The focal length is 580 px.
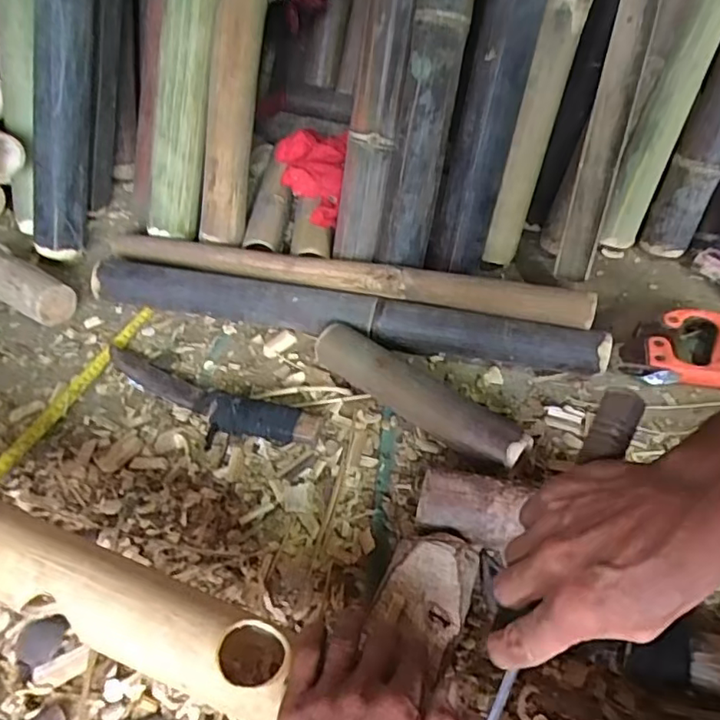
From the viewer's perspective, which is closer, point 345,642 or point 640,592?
point 640,592

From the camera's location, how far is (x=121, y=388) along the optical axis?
2.256 ft

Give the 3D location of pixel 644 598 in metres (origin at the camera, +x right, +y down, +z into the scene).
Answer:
(0.141, 0.118, 0.287)

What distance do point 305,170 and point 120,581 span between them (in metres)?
0.609

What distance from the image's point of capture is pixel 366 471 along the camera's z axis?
617 millimetres

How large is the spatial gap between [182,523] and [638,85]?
74.8 cm

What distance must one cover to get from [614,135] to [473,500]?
498 millimetres

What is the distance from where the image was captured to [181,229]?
2.746 feet

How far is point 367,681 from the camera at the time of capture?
37.1 centimetres

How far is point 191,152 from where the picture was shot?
0.778m

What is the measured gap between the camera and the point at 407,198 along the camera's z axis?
0.707 metres

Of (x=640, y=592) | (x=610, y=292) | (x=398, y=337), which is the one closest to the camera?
(x=640, y=592)

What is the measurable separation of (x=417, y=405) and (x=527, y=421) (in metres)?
0.134

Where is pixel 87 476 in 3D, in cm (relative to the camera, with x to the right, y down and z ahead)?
(-28.5, 12.2, 60.7)

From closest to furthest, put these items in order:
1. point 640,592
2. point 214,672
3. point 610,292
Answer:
1. point 640,592
2. point 214,672
3. point 610,292

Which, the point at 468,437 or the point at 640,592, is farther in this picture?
the point at 468,437

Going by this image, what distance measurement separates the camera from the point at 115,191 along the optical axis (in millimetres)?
950

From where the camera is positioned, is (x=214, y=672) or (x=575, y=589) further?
(x=214, y=672)

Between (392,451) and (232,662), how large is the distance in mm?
267

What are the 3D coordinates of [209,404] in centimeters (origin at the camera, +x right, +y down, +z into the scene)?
(-16.9, 5.0, 65.2)

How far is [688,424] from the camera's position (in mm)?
660

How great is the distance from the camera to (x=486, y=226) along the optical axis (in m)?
0.777

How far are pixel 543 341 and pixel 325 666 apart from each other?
43.6 centimetres
